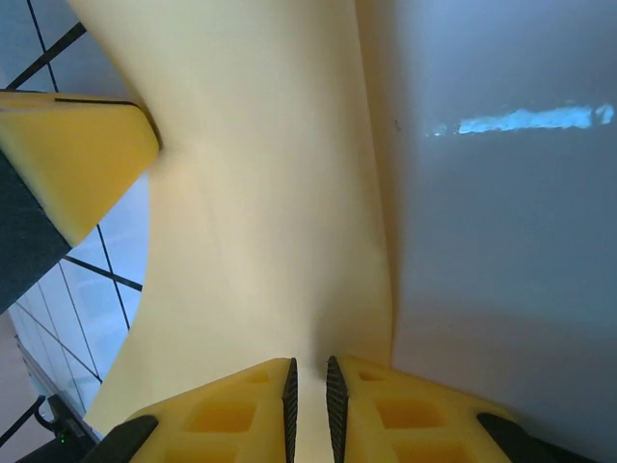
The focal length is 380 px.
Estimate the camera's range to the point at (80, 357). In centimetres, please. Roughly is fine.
About 31 centimetres.
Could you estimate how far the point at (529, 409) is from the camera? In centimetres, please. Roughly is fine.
Looks like 6 centimetres.
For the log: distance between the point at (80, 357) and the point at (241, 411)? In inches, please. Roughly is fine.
approx 12 inches
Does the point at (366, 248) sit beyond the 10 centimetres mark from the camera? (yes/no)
No
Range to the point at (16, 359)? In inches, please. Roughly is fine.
Around 24 inches.
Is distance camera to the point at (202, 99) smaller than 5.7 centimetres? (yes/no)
No
